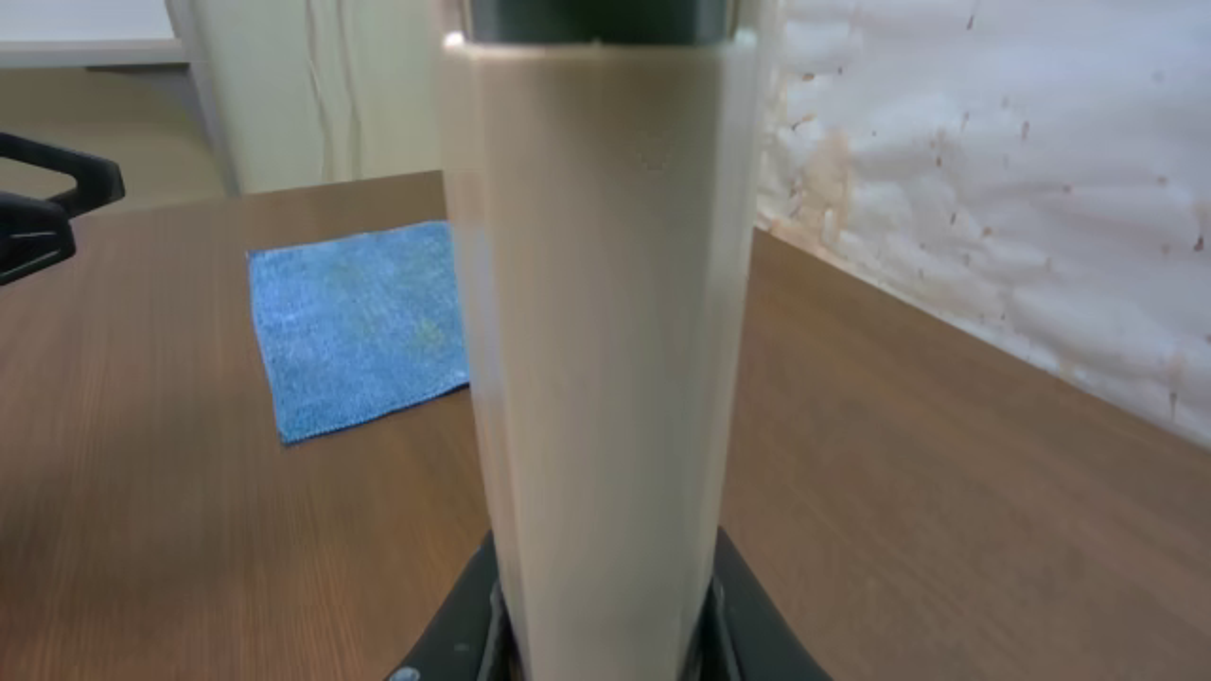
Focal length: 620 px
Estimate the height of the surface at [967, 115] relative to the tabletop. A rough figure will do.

0.15 meters

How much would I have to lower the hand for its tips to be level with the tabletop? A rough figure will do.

0.17 meters

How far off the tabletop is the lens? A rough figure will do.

0.25 meters

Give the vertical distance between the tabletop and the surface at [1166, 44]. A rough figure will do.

0.21 meters

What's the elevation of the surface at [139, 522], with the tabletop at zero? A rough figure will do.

0.00 meters

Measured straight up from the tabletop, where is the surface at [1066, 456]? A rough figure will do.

0.00 meters

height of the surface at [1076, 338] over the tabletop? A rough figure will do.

0.03 meters

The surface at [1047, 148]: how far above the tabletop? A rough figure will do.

0.14 meters

